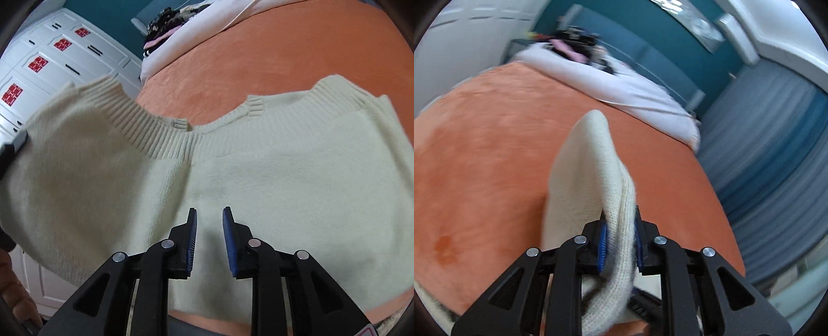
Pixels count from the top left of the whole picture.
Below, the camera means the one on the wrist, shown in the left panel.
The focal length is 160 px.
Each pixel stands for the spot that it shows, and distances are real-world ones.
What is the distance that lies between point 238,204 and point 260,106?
0.14m

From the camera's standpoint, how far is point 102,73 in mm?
1121

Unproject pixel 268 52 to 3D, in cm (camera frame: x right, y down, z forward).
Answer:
(13.8, -27.7, 26.6)

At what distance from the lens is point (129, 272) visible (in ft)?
0.20

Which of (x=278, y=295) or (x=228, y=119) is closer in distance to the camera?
(x=278, y=295)

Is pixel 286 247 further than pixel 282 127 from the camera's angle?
No

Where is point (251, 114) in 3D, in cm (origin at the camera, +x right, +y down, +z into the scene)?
(6.1, -8.2, 20.6)

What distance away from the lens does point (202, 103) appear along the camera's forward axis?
311mm

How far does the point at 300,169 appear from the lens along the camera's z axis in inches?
5.39

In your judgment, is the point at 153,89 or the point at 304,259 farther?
the point at 153,89

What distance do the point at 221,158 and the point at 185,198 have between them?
0.226ft

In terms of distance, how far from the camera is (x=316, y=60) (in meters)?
0.18

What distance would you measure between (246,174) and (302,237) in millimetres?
90

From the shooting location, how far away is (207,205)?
0.598 feet

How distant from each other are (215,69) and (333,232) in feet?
1.41

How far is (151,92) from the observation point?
63.8 cm

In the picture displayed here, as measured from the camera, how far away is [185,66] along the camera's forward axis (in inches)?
21.19
